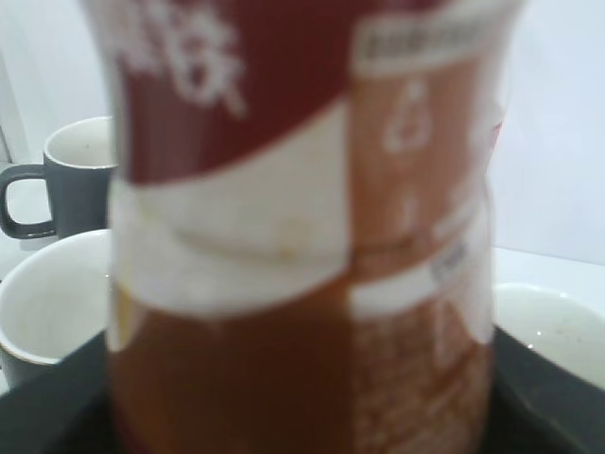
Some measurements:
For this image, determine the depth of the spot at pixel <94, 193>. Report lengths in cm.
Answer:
Approx. 25.5cm
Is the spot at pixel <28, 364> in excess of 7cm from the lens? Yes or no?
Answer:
Yes
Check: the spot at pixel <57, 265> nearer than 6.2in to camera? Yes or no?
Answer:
No
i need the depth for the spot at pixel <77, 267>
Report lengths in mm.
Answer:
Approx. 207mm
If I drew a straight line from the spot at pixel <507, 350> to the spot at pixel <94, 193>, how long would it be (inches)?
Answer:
Approx. 9.2in
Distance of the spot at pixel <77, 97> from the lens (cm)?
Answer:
Approx. 39.9cm
